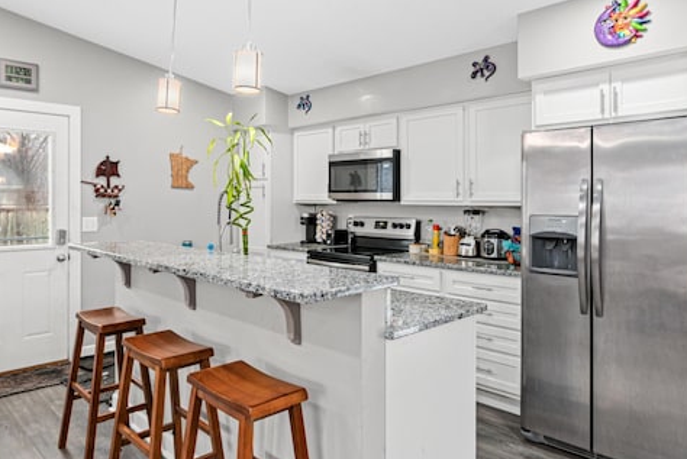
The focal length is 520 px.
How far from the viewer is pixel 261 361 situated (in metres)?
2.04

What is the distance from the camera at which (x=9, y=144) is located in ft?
12.9

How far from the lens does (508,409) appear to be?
3.40 metres

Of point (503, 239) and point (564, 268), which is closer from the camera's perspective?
point (564, 268)

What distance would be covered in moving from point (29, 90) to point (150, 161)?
1111 millimetres

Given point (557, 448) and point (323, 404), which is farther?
point (557, 448)

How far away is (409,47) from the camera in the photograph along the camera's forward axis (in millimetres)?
3851

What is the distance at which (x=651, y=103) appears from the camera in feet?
8.89

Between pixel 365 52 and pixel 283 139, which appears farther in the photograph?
pixel 283 139

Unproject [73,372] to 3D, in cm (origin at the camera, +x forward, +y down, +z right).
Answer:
(268, 78, -146)

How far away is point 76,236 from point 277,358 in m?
3.10

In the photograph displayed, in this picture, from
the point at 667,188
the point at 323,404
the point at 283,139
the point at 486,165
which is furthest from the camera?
the point at 283,139

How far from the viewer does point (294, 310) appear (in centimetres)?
183

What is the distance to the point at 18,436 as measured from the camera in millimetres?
2837

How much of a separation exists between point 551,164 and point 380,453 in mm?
1837

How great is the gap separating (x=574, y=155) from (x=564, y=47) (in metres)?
0.66

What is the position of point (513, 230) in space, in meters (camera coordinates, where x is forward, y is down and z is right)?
(3.88, 0.01, 1.24)

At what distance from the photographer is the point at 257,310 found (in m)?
2.06

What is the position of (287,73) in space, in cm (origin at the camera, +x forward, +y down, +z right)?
(460, -138, -50)

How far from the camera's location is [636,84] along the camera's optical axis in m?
2.75

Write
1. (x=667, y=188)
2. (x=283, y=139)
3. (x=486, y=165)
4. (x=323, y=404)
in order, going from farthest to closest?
(x=283, y=139) → (x=486, y=165) → (x=667, y=188) → (x=323, y=404)

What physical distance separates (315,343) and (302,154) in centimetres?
358

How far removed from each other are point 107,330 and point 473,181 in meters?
2.70
